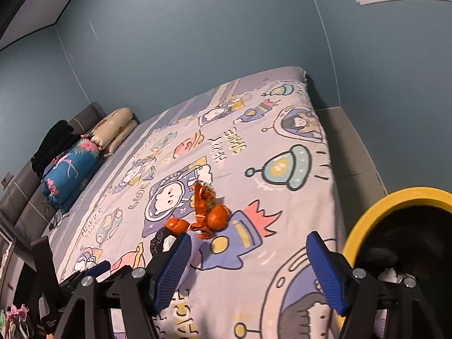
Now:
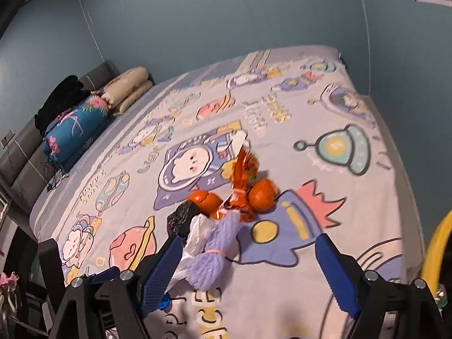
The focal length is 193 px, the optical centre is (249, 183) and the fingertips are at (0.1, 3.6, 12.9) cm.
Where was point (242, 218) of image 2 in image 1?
[203, 236]
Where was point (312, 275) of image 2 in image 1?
[252, 274]
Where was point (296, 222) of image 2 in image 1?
[242, 235]
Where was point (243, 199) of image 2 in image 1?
[201, 222]
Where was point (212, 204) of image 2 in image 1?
[182, 227]
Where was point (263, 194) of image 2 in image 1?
[215, 216]
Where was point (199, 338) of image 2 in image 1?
[174, 328]
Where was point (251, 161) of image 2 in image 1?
[207, 191]
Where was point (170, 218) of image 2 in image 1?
[152, 241]
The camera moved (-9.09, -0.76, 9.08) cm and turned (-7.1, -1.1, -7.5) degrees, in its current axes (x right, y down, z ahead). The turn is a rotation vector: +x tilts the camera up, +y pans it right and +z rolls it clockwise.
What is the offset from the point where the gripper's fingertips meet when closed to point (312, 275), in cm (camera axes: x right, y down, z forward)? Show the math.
In image 1: (252, 274)
Lens distortion: too large to triangulate
Depth: about 22.9 cm
Right of the camera: about 8.5 cm
Down from the camera: about 12.4 cm
Offset = (right, down, depth) - fingertips = (8.5, 12.4, 22.9) - (0.1, 3.6, 12.9) = (8.4, 8.8, 10.0) cm
If I closed now, would that point be between the fingertips? no
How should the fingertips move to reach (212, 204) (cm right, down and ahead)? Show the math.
In image 1: (182, 227)
Lens distortion: too large to triangulate
Depth: about 34.5 cm
Right of the camera = (x - centre x) * depth / focal length = (212 - 249) * 34.5 / 193 = -6.6 cm
Down from the camera = (y - centre y) * depth / focal length = (204 - 183) * 34.5 / 193 = 3.8 cm
Offset = (right, down, depth) - fingertips = (-6.6, 3.8, 34.5) - (0.1, 3.6, 12.9) = (-6.7, 0.2, 21.6) cm
If I closed now, would that point be between the fingertips? no
